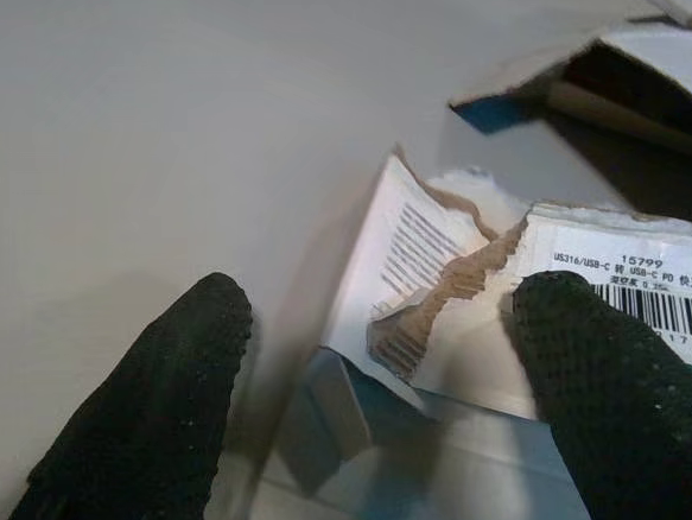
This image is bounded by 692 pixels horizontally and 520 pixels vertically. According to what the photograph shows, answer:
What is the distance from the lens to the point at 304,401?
0.099 meters

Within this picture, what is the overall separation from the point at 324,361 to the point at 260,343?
1.11 inches

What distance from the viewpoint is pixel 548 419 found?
92mm

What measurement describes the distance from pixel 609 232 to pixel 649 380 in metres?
0.070

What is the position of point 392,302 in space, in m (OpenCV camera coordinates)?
(0.011, 0.010, 0.116)

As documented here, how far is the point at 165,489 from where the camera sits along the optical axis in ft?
0.214

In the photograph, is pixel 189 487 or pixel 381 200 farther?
pixel 381 200

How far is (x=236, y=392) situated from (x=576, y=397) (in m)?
0.073

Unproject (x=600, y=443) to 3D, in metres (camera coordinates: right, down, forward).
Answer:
(0.038, 0.028, 0.072)

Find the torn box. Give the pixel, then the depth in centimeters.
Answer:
(476,348), 10.4 centimeters

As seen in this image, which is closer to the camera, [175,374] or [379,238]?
[175,374]

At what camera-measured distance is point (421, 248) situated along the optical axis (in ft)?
0.424

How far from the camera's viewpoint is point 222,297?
0.301ft

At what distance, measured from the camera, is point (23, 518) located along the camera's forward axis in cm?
5.5

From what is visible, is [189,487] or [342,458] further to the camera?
[342,458]

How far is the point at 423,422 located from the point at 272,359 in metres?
0.040

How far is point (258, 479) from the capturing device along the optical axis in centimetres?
10.2

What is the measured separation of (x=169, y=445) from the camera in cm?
6.7
